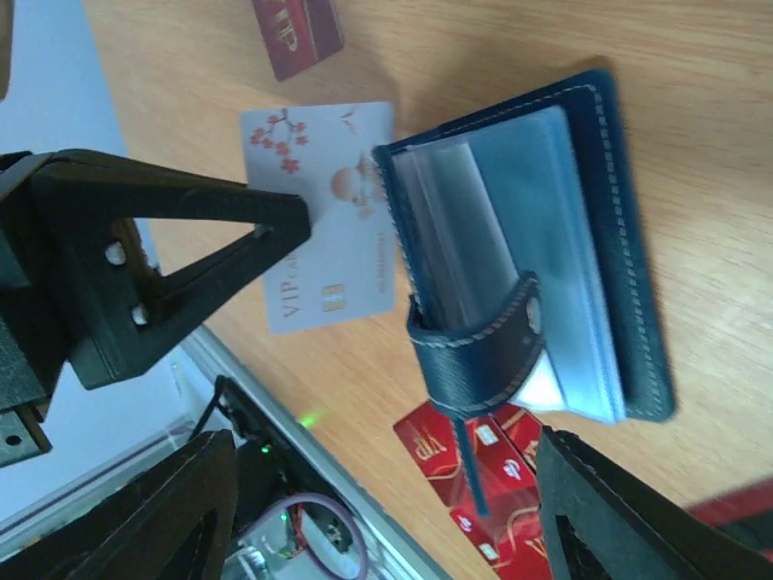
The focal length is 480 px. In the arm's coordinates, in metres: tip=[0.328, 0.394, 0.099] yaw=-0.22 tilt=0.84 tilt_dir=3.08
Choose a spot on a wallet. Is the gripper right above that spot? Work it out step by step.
Wallet: pixel (511, 198)
Where the gripper would land: (485, 380)
Offset right in the image ≈ -0.027 m (measured in the arm's xy plane; from this camera angle, the point appears right of the landing spot)
Offset up in the image ≈ 0.027 m
Image right, in the arm's axes = (cos(yaw), sin(yaw)) = (cos(-0.22), sin(-0.22)) = (0.976, -0.218)
Image up, in the arm's axes = (-sin(yaw), cos(yaw)) = (0.218, 0.976)
Move = offset right × image right + offset up × image up = -0.027 × (0.976, -0.218) + 0.027 × (0.218, 0.976) = (-0.020, 0.032) m
Target = tip + move = (0.328, 0.394) + (-0.020, 0.032) = (0.308, 0.426) m
Length of the move = √((-0.020)² + 0.032²) = 0.038 m
Lined up (within 0.02 m)? 0.038 ≥ 0.02, so no
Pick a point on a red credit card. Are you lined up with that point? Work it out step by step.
Red credit card: pixel (302, 33)
Where the gripper would land: (485, 380)
Offset right in the image ≈ -0.140 m
Offset up in the image ≈ 0.064 m
Image right, in the arm's axes = (cos(yaw), sin(yaw)) = (cos(-0.22), sin(-0.22)) = (0.976, -0.218)
Image up, in the arm's axes = (-sin(yaw), cos(yaw)) = (0.218, 0.976)
Move = offset right × image right + offset up × image up = -0.140 × (0.976, -0.218) + 0.064 × (0.218, 0.976) = (-0.123, 0.093) m
Target = tip + move = (0.328, 0.394) + (-0.123, 0.093) = (0.205, 0.487) m
Length of the move = √((-0.123)² + 0.093²) = 0.154 m
Lined up (within 0.02 m)? 0.154 ≥ 0.02, so no
